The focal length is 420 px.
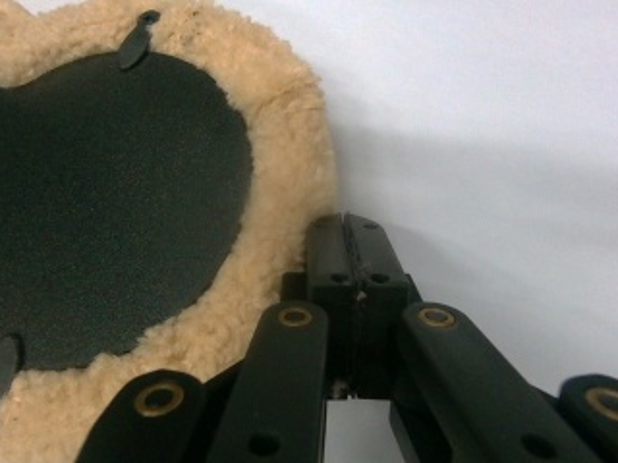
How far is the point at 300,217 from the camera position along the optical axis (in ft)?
0.349

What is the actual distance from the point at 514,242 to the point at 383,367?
74 mm

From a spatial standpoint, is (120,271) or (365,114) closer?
(120,271)

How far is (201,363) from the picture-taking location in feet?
0.328

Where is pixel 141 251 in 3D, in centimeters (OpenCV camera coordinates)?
(-4.8, 0.6, 12.0)

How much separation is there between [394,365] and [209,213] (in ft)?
0.223

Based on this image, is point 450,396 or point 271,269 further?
point 271,269

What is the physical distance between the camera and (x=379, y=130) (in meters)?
0.147

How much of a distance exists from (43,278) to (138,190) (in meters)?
0.038

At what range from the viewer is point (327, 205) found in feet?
0.355

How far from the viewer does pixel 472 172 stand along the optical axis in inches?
5.42

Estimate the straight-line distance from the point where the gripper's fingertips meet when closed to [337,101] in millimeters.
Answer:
67

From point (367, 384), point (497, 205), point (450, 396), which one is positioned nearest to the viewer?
point (450, 396)

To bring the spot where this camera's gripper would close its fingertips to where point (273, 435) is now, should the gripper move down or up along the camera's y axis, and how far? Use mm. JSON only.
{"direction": "down", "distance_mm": 17}

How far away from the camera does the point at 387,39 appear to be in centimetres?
15.8

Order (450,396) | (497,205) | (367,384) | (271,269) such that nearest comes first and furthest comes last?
1. (450,396)
2. (367,384)
3. (271,269)
4. (497,205)

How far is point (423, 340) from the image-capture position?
6.5cm

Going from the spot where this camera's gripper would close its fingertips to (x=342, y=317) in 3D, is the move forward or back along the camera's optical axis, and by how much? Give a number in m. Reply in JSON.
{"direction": "back", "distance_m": 0.036}

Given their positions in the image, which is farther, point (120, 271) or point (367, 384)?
point (120, 271)

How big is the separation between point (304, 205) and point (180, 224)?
0.126 feet

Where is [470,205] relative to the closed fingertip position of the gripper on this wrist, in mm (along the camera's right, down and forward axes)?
(45, -15, 22)

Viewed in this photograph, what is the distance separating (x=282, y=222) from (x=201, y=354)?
3.8 cm

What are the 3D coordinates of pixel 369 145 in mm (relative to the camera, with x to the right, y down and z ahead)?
(21, -30, 146)

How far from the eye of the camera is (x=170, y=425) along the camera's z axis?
0.052m

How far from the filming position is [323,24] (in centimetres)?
16.4

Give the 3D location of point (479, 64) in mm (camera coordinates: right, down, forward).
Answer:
(60, -59, 149)

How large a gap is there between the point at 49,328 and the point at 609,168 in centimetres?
17.4
